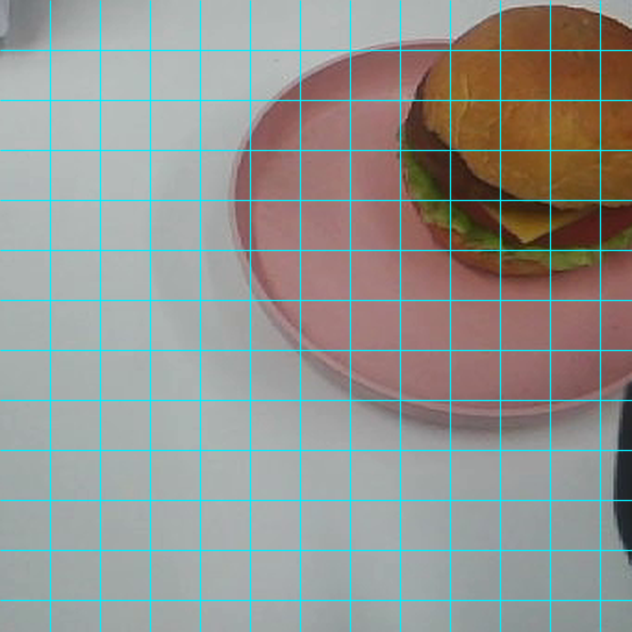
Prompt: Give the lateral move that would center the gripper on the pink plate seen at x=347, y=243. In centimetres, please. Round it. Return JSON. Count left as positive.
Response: {"left_cm": -5}

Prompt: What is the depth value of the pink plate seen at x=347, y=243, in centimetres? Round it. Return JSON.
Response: {"answer_cm": 42}

